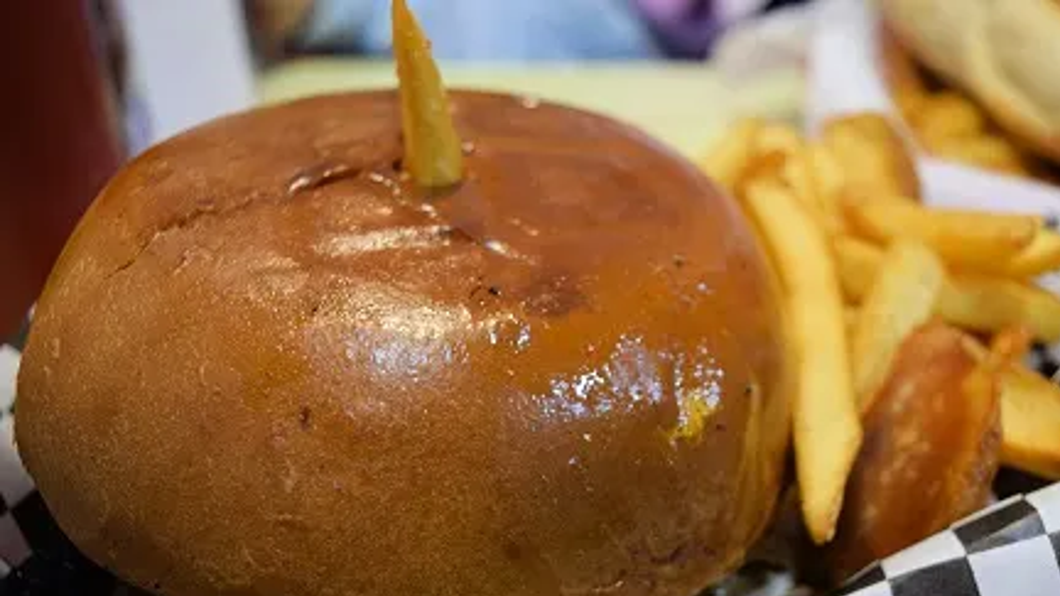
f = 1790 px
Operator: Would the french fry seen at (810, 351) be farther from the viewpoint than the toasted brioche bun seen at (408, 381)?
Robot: Yes.
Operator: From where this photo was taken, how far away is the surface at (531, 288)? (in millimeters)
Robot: The surface at (531, 288) sits about 269 mm away.
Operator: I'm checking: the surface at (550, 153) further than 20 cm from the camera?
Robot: Yes.
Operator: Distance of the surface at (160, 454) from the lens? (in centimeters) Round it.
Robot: I'd say 26 cm.
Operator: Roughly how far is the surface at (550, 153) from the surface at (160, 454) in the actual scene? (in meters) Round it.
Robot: I get 0.08 m.
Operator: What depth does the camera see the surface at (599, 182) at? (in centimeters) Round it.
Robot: Maybe 29 cm.
